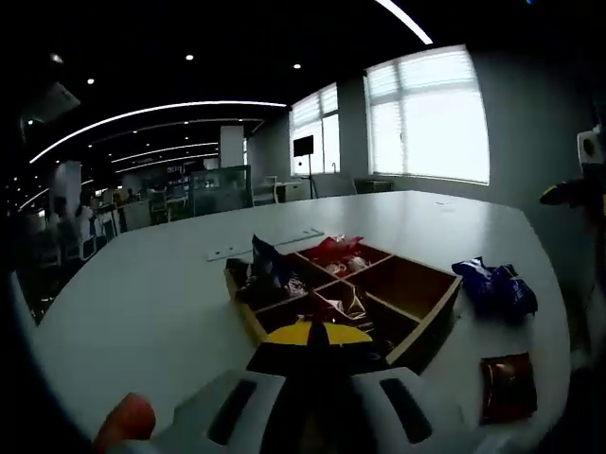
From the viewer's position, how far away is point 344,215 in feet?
2.41

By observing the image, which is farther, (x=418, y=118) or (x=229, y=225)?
(x=418, y=118)

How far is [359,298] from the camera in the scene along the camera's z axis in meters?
0.17

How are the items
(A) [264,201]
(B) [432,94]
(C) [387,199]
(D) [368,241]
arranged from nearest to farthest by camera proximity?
(D) [368,241] → (C) [387,199] → (B) [432,94] → (A) [264,201]

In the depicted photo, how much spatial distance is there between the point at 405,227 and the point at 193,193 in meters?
1.22

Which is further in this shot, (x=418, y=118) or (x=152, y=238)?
(x=418, y=118)

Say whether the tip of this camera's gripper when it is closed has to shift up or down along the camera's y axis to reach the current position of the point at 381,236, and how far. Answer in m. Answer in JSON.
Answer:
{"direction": "up", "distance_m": 0.035}

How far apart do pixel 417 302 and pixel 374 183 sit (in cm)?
223.9

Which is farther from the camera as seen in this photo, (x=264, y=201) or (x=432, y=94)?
(x=264, y=201)

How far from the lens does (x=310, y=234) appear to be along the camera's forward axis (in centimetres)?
51.1

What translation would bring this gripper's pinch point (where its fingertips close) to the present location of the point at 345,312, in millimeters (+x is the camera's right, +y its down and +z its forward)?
(28, 18, 30)

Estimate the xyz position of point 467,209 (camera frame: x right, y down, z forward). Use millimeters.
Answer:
(815, -112, 827)

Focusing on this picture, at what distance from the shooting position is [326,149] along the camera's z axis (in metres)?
3.54

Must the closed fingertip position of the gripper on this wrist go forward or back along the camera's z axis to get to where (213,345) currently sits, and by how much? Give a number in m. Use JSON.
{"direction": "forward", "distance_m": 0.032}

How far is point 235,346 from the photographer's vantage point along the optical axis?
160mm

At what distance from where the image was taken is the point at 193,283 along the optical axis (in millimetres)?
272

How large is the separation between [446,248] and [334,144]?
3366mm

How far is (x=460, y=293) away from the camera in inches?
8.37

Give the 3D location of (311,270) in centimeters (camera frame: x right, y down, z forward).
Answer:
(-0.3, 4.8, 23.9)

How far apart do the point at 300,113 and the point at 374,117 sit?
2.09 m

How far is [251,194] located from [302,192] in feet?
7.55

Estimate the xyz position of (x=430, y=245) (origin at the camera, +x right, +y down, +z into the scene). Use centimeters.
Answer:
(26.2, 3.4, 39.5)

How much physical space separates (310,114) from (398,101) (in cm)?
210.1

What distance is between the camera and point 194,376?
0.11 metres

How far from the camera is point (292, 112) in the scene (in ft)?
13.48

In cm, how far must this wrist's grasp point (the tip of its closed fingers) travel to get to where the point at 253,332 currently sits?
6.0

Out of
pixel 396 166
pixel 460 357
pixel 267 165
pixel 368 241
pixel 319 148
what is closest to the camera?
pixel 460 357
